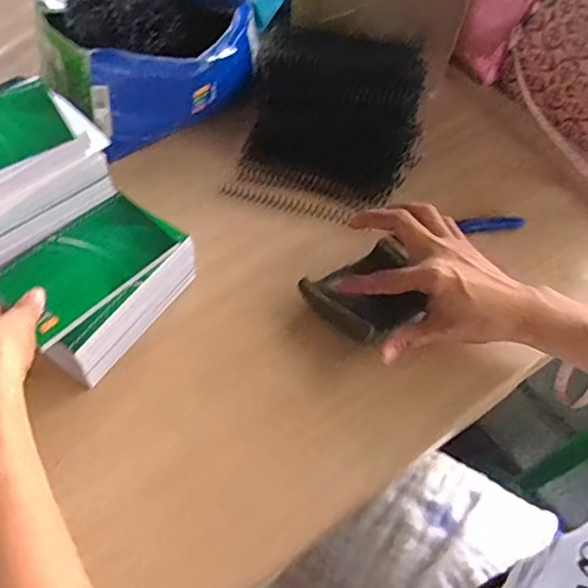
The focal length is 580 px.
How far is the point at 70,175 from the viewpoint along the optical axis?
17.24 inches

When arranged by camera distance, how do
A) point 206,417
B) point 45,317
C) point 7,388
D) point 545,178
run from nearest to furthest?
1. point 7,388
2. point 45,317
3. point 206,417
4. point 545,178

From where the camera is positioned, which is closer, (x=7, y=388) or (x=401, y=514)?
(x=7, y=388)

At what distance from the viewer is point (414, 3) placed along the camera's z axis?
2.108 feet

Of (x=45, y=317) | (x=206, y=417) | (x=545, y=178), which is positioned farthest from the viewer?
(x=545, y=178)

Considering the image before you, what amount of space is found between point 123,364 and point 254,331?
0.111m

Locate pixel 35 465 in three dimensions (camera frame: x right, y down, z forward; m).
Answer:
(-0.141, 0.092, 0.316)

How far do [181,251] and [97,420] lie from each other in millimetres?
145

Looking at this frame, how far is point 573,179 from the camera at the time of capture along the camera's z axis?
24.12 inches

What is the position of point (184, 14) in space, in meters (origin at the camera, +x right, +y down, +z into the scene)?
(-0.107, -0.271, 0.524)

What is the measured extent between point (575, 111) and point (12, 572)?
65.2cm

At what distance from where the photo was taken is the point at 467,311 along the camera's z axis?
0.460m

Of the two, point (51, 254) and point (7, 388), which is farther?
point (51, 254)

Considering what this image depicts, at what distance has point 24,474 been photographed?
1.010 ft

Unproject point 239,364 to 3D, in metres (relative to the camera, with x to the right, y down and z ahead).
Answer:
(-0.046, 0.056, 0.486)

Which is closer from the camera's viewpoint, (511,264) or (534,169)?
(511,264)

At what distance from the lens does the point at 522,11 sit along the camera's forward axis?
2.047 ft

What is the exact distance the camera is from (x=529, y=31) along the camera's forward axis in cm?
61.0

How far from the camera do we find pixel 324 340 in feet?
1.614

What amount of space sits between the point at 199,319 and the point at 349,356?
0.428ft

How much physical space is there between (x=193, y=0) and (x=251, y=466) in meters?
0.419

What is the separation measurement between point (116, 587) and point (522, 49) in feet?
2.075

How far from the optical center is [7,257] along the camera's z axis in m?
0.442
